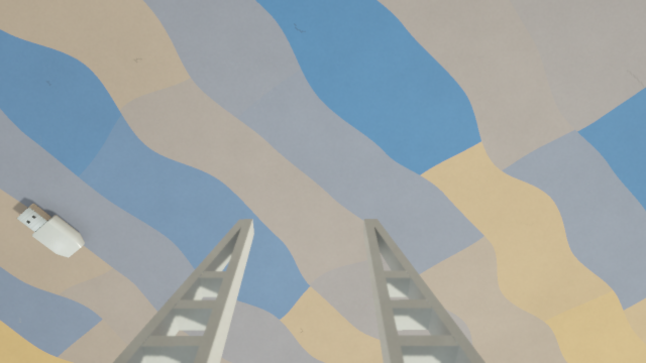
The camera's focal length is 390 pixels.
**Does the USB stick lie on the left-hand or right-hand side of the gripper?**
Left.

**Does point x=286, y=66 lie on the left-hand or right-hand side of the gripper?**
Left.

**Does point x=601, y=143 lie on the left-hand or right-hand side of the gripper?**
Right.

